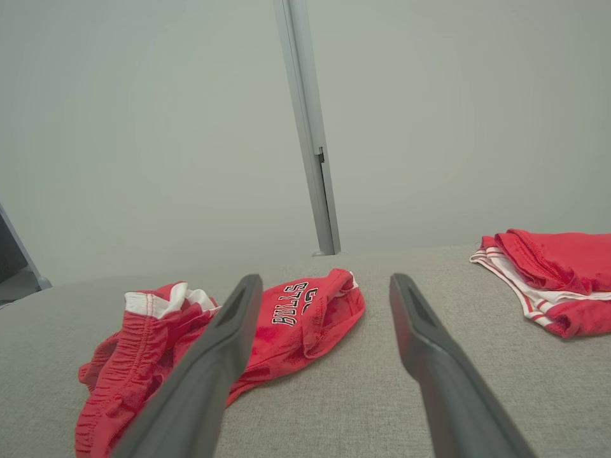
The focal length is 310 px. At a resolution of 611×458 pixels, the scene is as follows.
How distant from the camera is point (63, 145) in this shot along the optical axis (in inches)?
34.87

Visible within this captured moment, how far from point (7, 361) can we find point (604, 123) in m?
1.053

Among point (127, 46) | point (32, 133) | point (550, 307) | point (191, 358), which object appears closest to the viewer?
point (191, 358)

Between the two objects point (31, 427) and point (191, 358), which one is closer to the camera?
point (191, 358)

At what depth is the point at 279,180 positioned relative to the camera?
809 mm

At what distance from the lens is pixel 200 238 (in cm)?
91.5

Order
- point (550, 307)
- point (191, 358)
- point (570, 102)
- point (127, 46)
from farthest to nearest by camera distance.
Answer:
point (127, 46) > point (570, 102) > point (550, 307) > point (191, 358)

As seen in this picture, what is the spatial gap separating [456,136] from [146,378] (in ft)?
2.307

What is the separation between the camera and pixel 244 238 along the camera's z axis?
888 mm

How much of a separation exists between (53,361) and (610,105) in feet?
3.273

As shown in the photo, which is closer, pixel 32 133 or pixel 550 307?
pixel 550 307

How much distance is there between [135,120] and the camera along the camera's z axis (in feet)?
2.695

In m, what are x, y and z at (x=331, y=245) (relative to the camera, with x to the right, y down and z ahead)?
(0.070, 0.045, 0.851)

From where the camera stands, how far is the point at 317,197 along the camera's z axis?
2.652ft

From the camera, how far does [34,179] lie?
3.104 feet

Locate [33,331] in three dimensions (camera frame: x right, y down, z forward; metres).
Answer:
(-0.374, 0.140, 0.423)

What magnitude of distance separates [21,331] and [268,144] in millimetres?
581

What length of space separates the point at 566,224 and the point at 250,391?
791mm

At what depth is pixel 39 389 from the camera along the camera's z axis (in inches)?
11.76

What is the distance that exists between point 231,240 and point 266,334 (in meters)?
0.638

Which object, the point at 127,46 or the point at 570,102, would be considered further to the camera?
the point at 127,46

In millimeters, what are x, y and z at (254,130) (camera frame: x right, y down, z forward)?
(-122, -234, 775)

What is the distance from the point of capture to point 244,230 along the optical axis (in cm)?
87.9
